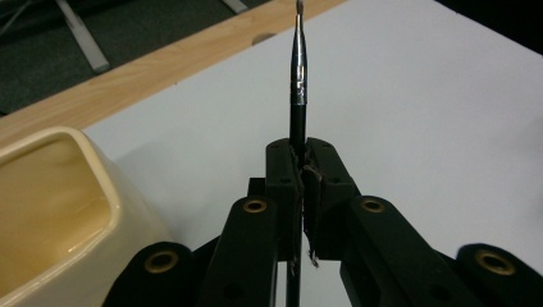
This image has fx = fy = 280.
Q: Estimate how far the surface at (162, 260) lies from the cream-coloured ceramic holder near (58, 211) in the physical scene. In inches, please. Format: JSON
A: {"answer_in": 7.3}
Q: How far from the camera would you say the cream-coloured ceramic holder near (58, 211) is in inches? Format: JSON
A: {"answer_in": 7.7}
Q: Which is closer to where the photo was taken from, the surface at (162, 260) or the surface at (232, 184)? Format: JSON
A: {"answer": "surface at (162, 260)"}
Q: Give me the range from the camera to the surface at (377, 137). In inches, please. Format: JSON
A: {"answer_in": 11.5}
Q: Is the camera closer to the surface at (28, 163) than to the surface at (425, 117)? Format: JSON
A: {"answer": true}
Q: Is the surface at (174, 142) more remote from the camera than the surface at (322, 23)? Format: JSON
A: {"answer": false}
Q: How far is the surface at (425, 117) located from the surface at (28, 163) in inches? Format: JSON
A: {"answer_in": 13.6}
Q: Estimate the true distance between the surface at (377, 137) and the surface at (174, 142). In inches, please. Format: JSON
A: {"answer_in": 8.2}
